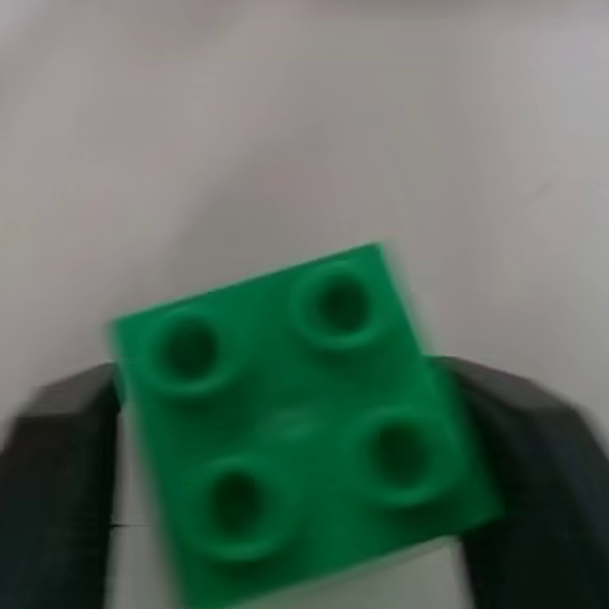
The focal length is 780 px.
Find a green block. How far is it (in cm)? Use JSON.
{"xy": [308, 445], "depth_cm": 8.8}
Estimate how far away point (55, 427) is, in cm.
8.4
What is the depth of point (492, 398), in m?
0.09
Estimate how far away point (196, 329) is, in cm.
9.3
